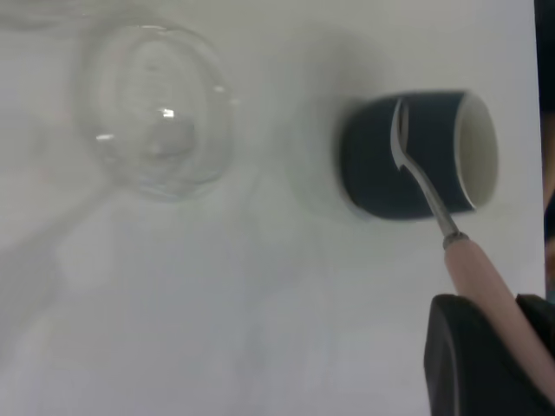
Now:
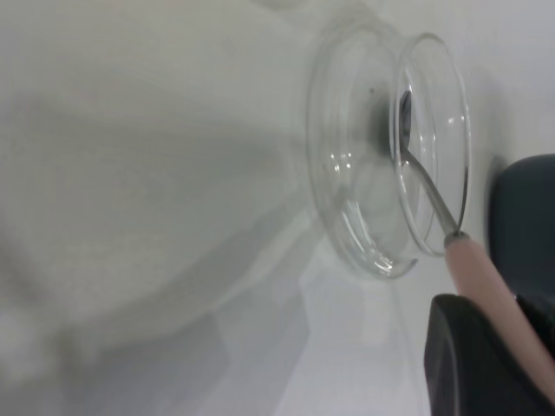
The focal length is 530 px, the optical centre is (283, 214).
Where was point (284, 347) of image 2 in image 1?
[82, 251]
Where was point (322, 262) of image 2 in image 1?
[118, 197]
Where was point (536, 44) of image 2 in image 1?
out of view
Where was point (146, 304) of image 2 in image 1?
out of view
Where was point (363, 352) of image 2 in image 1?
[172, 257]
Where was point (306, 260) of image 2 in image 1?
[100, 196]
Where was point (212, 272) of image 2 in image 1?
[7, 206]
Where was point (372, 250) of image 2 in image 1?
[177, 188]
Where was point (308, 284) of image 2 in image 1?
[103, 212]
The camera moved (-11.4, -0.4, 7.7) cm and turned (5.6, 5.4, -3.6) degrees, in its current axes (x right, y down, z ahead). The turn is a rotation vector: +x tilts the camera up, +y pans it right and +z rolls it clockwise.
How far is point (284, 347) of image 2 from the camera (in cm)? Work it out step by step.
Match in image 1: (82, 251)
Lens distortion: small
Without the rotation = (82, 251) rotated by (-5.6, -5.4, 3.6) degrees = (16, 291)
Shift in x = 16 - 284 = -268 px
Pixels from centre = 16 - 283 = -267 px
Depth = (focal length · move right - pixels from centre · move ahead) / shift = (530 · (-11.4) - (-267) · 7.7) / (-268) = (-6042 - (-2055.9)) / (-268) = -3986.1 / (-268) = 14.9 cm
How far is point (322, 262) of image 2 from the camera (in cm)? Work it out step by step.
Match in image 1: (118, 197)
Lens distortion: small
Without the rotation = (118, 197) rotated by (-5.6, -5.4, 3.6) degrees = (61, 237)
Shift in x = 61 - 322 = -261 px
Pixels from centre = 61 - 283 = -222 px
Depth = (focal length · move right - pixels from centre · move ahead) / shift = (530 · (-11.4) - (-222) · 7.7) / (-261) = (-6042 - (-1709.4)) / (-261) = -4332.6 / (-261) = 16.6 cm
